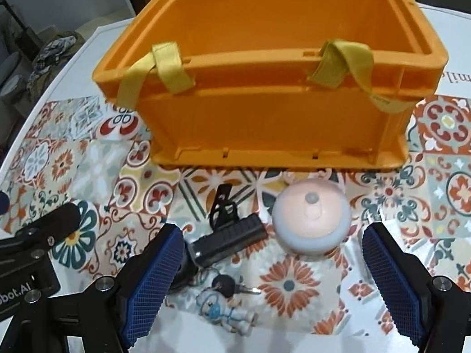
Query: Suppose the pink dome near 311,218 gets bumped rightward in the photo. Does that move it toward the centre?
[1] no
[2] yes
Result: 1
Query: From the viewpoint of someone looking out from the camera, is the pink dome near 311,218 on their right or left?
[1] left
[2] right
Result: 2
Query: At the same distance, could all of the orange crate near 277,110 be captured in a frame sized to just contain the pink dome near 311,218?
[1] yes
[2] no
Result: 2
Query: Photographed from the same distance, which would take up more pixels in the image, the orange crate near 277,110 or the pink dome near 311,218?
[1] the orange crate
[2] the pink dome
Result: 1
